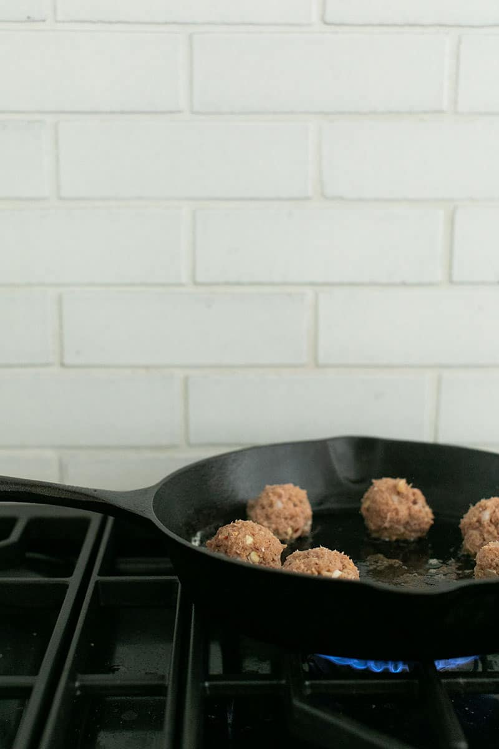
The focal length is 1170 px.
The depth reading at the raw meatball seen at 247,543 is 74.2 cm.
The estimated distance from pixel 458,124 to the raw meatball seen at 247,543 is 35.9 cm.
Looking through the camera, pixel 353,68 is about 86.7 cm away.
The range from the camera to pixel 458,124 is 87.7 cm.
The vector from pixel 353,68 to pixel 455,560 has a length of 36.5 cm.
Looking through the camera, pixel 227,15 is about 85.9 cm away.
